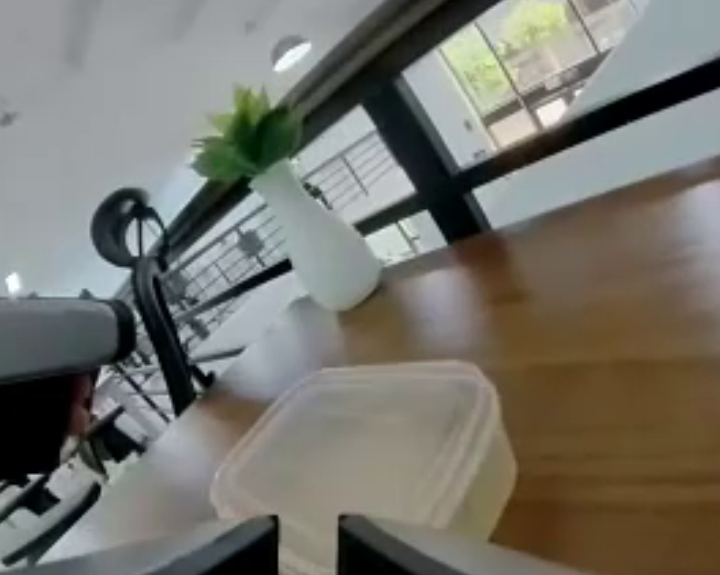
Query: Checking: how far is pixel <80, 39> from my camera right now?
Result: 3.63 metres
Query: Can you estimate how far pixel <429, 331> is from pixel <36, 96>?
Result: 5.35 metres
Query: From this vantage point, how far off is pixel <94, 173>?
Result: 4.21 metres
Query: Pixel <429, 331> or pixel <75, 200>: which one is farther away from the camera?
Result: Pixel <75, 200>
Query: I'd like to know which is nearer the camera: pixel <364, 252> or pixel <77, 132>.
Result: Pixel <364, 252>
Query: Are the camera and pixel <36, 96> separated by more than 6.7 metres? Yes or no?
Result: No
